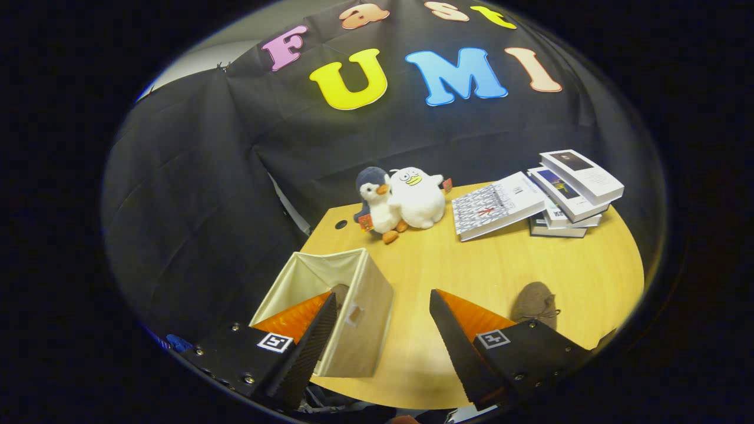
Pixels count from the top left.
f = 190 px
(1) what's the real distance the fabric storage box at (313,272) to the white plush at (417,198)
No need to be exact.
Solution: 35 cm
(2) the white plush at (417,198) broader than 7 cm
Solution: yes
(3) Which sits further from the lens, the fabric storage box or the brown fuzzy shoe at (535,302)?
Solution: the fabric storage box
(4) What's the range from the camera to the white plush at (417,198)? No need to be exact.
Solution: 52 cm
